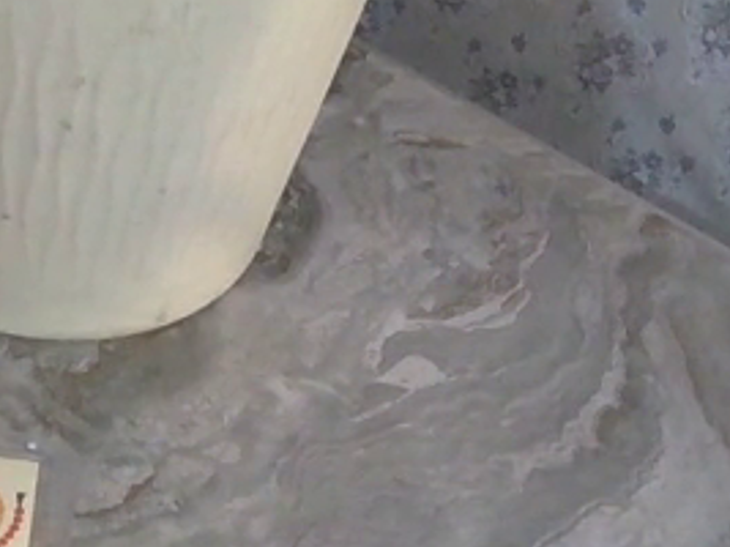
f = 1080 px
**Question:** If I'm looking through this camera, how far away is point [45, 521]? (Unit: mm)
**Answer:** ~421 mm

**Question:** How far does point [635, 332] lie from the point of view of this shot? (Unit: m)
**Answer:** ~0.605 m

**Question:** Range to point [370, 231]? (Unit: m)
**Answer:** ~0.596 m

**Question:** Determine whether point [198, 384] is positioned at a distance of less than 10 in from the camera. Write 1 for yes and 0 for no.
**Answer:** 0

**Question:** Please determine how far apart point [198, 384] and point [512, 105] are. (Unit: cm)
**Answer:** ~38.7 cm

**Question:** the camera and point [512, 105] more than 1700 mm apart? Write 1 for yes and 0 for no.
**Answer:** 0

